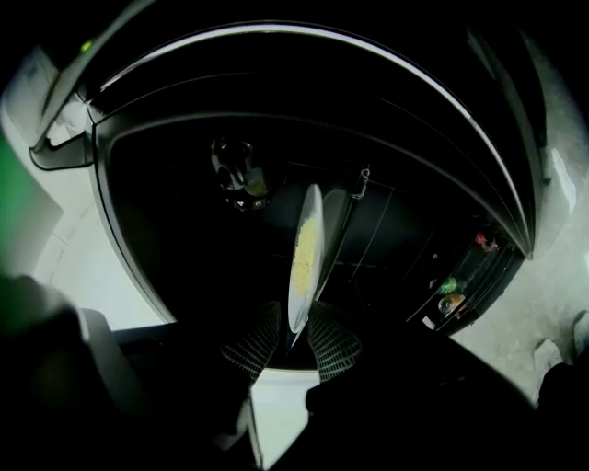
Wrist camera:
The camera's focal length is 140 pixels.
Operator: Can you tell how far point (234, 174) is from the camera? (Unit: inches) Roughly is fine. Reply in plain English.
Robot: The distance from the camera to point (234, 174) is 3 in.
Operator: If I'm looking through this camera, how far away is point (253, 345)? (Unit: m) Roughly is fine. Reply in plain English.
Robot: Seen from the camera, point (253, 345) lies at a depth of 0.07 m.
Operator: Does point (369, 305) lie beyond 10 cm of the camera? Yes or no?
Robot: Yes
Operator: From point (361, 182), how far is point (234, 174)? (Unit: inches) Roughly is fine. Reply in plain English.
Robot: The 3D distance between point (361, 182) and point (234, 174) comes to 3 in.
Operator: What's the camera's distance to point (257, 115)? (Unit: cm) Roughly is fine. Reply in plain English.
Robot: Point (257, 115) has a depth from the camera of 4 cm.
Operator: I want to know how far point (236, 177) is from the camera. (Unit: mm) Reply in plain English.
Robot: The camera is separated from point (236, 177) by 77 mm.
